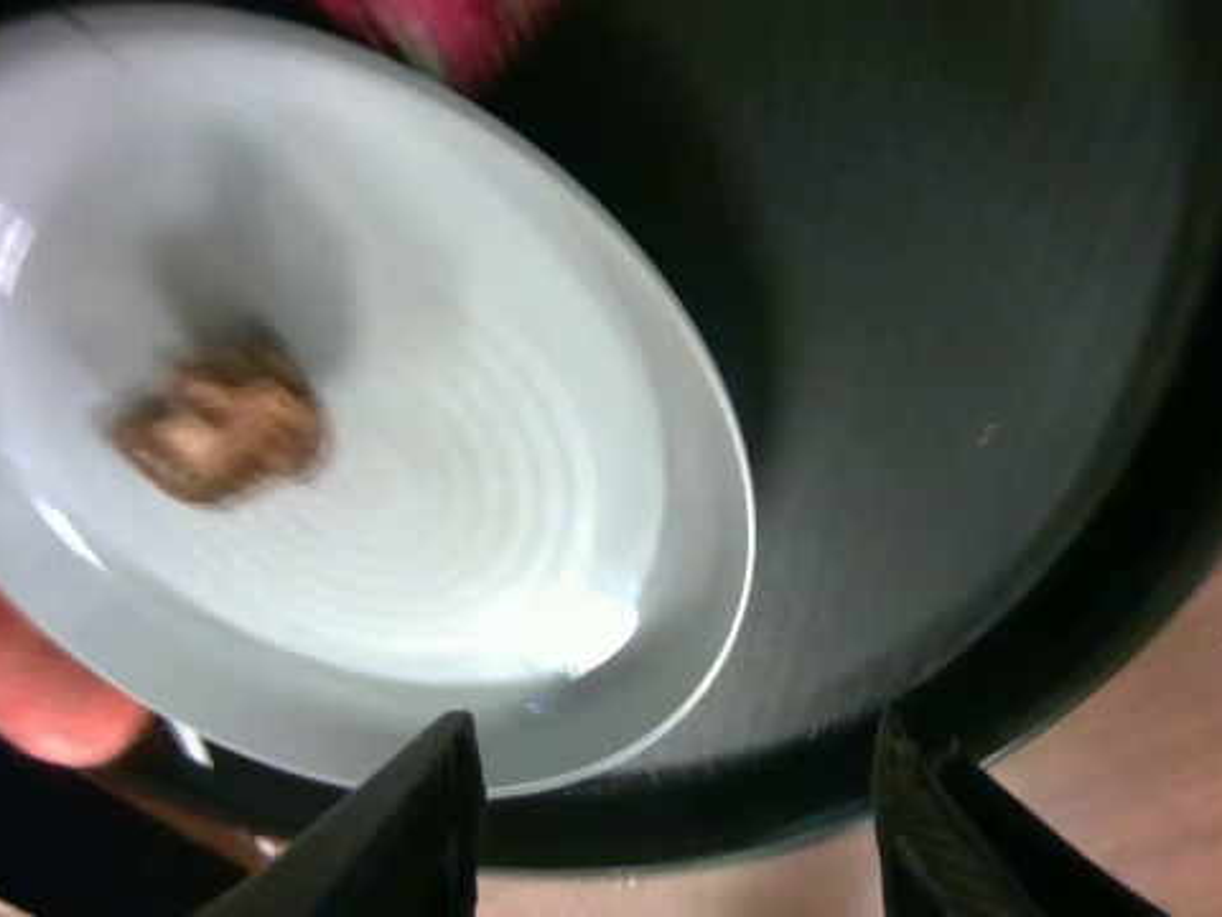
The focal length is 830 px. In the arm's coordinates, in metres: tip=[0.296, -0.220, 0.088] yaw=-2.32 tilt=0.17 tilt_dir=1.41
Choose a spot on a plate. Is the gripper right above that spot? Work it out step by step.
Plate: at (456, 538)
Going straight down, the gripper lands at: (742, 396)
Gap right in the picture: about -0.067 m
Gap up in the picture: about -0.045 m
Picture right, in the arm's axes = (cos(yaw), sin(yaw)) = (cos(-2.32), sin(-2.32)) = (-0.681, -0.732)
Picture up, in the arm's axes = (-sin(yaw), cos(yaw)) = (0.732, -0.681)
Move = gap right * picture right + gap up * picture up = -0.067 * (-0.681, -0.732) + (-0.045) * (0.732, -0.681) = (0.013, 0.080) m
Target = tip + move = (0.296, -0.220) + (0.013, 0.080) = (0.309, -0.140) m
Length of the move = sqrt(0.013^2 + 0.080^2) = 0.081 m
Lined up (within 0.02 m)? 0.081 >= 0.02, so no
